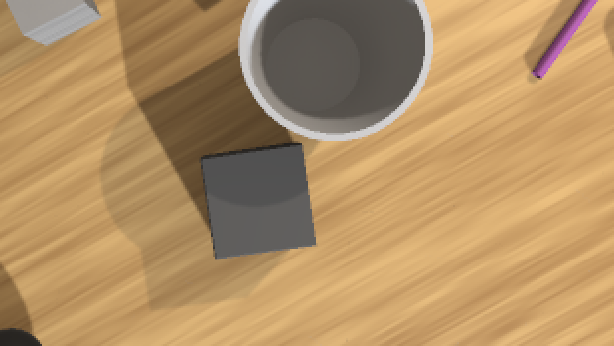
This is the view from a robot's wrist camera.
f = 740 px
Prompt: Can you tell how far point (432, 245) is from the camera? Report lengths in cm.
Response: About 41.4 cm

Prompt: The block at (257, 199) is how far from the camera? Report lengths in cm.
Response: About 35.4 cm

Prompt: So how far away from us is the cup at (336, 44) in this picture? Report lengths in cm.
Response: About 39.9 cm

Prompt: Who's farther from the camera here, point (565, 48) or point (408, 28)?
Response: Point (565, 48)

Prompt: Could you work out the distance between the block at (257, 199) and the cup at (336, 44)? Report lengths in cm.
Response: About 10.0 cm

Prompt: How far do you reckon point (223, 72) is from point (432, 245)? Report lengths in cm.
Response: About 14.6 cm

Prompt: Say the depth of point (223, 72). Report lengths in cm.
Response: About 39.8 cm

